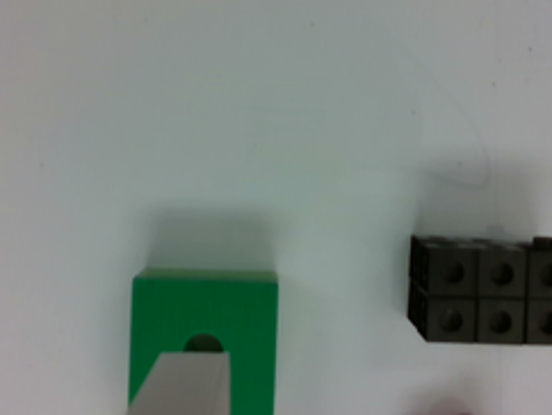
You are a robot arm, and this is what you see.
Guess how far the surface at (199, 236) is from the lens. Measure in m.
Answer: 0.314 m
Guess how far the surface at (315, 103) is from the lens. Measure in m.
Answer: 0.310 m
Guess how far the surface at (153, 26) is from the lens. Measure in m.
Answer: 0.306 m
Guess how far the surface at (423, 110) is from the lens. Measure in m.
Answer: 0.311 m
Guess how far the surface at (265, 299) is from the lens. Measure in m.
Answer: 0.287 m
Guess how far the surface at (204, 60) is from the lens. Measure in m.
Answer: 0.308 m
